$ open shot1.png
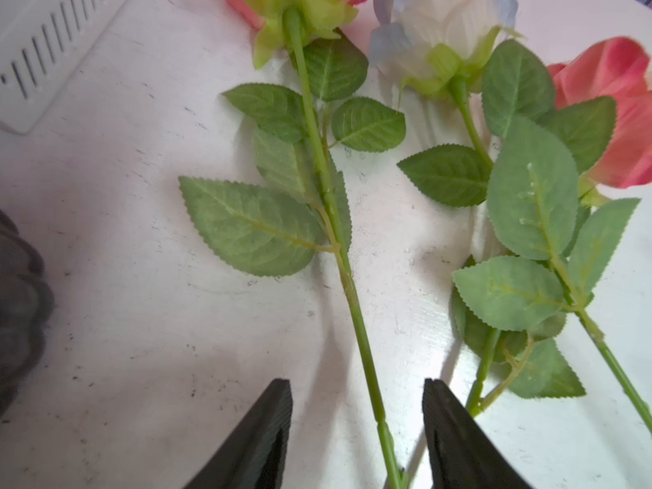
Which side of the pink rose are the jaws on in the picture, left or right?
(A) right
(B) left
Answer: (B)
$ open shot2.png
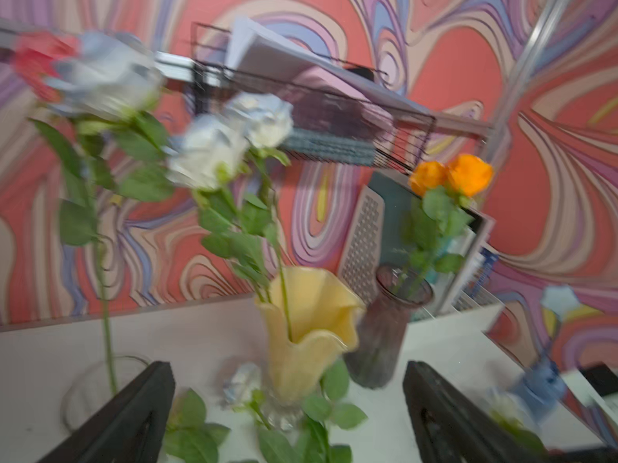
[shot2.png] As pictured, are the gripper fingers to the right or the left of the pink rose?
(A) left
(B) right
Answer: (B)
